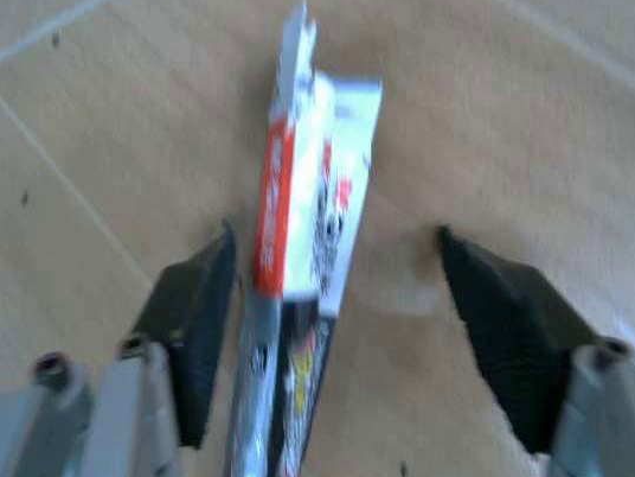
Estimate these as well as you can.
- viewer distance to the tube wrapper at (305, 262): 12 cm.
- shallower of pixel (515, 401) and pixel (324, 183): Pixel (515, 401).
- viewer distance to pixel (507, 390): 10 cm.
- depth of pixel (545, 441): 9 cm.
